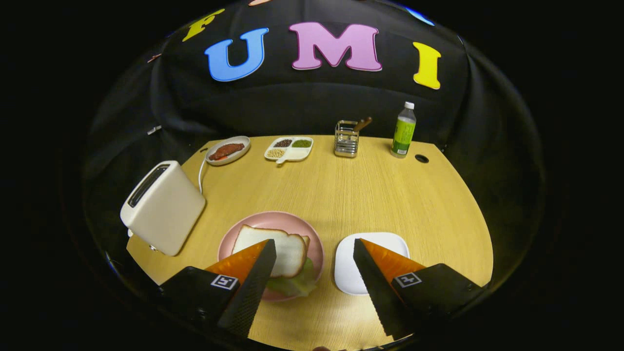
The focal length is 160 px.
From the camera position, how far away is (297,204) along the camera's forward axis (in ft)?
1.216

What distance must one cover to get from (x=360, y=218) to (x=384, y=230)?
0.062 meters

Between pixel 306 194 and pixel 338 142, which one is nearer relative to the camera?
pixel 306 194

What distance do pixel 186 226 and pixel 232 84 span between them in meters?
0.665

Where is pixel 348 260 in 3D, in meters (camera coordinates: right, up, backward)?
(0.057, -0.161, -0.251)

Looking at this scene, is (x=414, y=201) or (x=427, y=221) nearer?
(x=427, y=221)

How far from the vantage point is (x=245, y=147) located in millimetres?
557

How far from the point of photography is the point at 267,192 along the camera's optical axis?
1.323ft

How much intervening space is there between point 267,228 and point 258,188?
16.9 centimetres

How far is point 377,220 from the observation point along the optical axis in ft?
1.036

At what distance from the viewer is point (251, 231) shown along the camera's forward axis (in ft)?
0.937

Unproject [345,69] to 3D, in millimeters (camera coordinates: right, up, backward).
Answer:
(112, 494, -458)

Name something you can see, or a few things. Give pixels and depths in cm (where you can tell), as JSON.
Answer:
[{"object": "white square tray", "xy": [385, 241], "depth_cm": 26.9}, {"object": "pink plate", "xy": [319, 248], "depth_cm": 25.5}, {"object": "leafy greens", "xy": [297, 282], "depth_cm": 20.9}, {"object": "top bread slice", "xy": [287, 251], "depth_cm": 24.7}, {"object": "white toaster", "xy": [164, 207]}, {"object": "metal utensil holder", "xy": [346, 139], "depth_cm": 47.5}]

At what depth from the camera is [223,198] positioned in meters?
0.390

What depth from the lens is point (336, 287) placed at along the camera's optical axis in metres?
0.217

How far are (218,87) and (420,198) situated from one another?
929 mm

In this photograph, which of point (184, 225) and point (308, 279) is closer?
point (308, 279)

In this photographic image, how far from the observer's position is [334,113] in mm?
615
